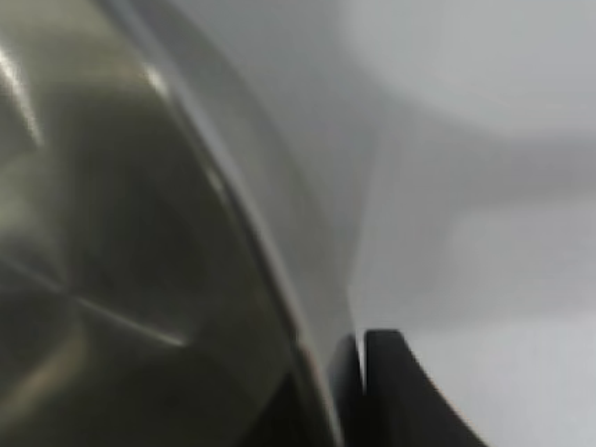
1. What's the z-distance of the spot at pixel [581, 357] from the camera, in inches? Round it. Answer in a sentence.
The estimated depth of the spot at pixel [581, 357] from the camera is 6 in.
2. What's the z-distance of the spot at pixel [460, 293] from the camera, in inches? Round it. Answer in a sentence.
The estimated depth of the spot at pixel [460, 293] from the camera is 7 in.
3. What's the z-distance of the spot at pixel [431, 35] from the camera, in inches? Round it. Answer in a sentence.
The estimated depth of the spot at pixel [431, 35] from the camera is 6 in.
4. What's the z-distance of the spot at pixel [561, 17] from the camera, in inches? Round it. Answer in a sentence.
The estimated depth of the spot at pixel [561, 17] from the camera is 6 in.
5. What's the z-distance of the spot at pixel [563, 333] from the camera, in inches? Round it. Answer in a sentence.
The estimated depth of the spot at pixel [563, 333] from the camera is 6 in.
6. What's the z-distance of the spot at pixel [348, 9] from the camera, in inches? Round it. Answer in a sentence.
The estimated depth of the spot at pixel [348, 9] from the camera is 7 in.
